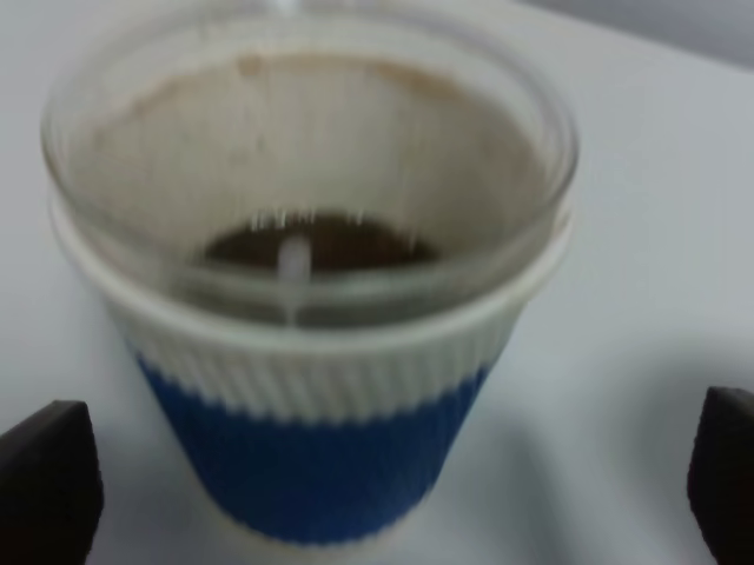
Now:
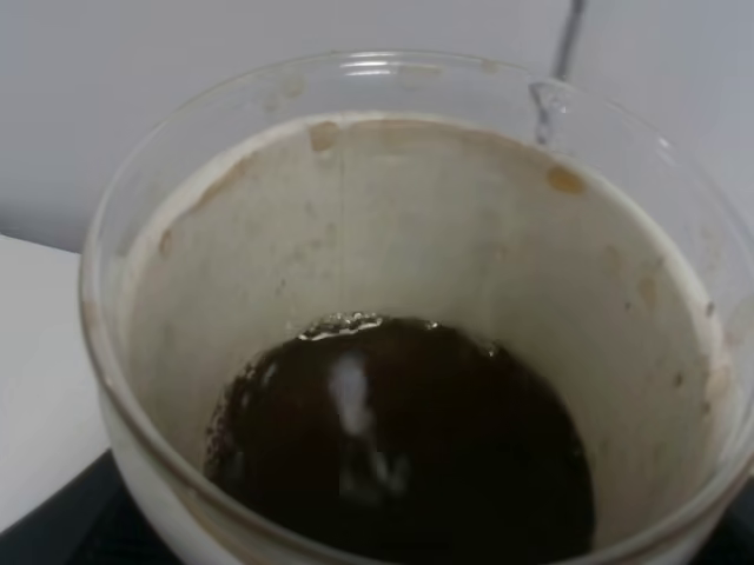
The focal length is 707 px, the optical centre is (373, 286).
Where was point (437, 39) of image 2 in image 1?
out of view
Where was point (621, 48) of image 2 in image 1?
out of view
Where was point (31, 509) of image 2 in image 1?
on the gripper
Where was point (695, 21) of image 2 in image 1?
out of view
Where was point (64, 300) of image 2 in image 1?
out of view
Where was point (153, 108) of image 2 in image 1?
out of view
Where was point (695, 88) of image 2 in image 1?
out of view
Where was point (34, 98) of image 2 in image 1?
out of view
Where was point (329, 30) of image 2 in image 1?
out of view
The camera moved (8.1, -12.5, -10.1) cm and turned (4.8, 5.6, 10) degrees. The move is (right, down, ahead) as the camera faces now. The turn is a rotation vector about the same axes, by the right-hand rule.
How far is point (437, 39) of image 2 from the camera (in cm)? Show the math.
Match in image 1: out of view, so can't triangulate
Depth by eye ~ 36.6 cm
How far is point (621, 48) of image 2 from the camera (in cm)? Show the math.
Match in image 1: out of view, so can't triangulate
Depth by eye ~ 34.6 cm
